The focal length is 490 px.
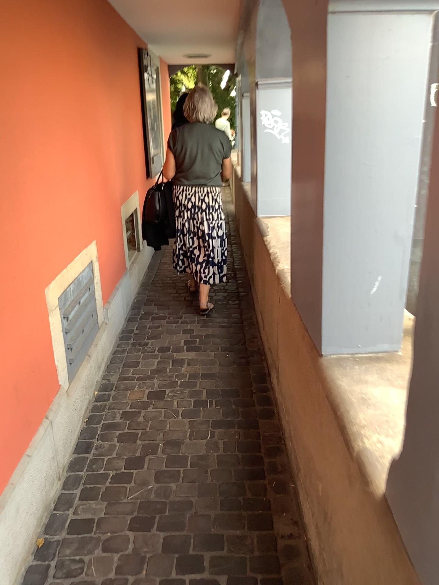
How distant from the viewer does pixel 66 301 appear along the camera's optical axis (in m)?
2.26

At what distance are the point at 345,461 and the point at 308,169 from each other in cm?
94

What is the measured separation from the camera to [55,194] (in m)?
2.12

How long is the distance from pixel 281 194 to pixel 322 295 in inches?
80.6

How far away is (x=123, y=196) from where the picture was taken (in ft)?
12.6

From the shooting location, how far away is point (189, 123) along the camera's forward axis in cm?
348

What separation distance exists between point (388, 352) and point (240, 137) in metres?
2.62

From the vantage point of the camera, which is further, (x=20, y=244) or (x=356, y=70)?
(x=20, y=244)

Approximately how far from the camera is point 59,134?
220cm

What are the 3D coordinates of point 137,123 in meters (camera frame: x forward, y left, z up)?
(4.53, 0.76, 1.52)

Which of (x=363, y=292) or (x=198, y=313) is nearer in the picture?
(x=363, y=292)

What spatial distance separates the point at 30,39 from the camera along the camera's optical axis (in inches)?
74.5

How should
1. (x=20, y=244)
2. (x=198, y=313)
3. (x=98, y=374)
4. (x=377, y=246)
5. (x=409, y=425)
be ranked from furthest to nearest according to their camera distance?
(x=198, y=313) > (x=98, y=374) > (x=20, y=244) > (x=377, y=246) > (x=409, y=425)

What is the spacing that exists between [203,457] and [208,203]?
2008 mm

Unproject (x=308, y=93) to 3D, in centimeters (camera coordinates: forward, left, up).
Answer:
(151, -28, 60)

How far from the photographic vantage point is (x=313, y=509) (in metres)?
1.64

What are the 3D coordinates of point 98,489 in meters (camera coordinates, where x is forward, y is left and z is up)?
(2.00, 0.49, -0.83)

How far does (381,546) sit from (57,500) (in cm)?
147

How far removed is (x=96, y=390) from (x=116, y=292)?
0.96m

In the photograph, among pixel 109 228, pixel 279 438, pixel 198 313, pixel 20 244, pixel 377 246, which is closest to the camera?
pixel 377 246

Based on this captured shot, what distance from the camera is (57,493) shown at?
1.96 m

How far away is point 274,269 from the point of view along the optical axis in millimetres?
3191
